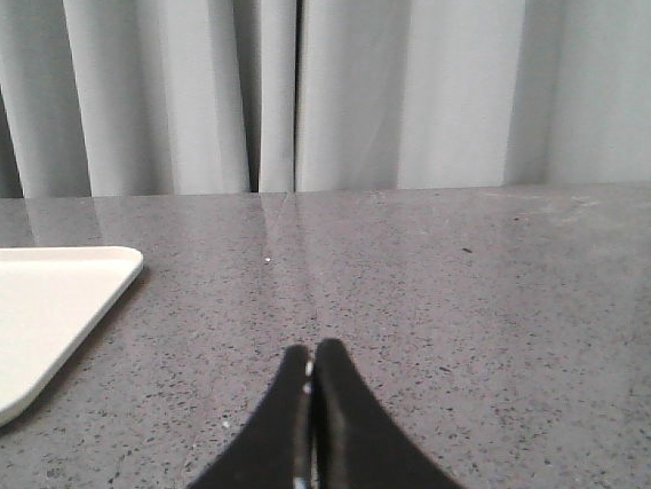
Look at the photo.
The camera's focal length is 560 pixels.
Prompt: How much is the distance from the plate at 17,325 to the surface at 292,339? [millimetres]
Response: Around 179 mm

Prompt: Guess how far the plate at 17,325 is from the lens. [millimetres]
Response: Around 361 mm

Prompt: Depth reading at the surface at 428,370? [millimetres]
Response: Around 305 mm

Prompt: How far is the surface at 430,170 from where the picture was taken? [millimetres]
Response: Around 663 mm

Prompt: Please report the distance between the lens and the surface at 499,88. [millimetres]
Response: Around 600 mm

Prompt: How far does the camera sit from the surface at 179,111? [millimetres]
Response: Around 625 mm

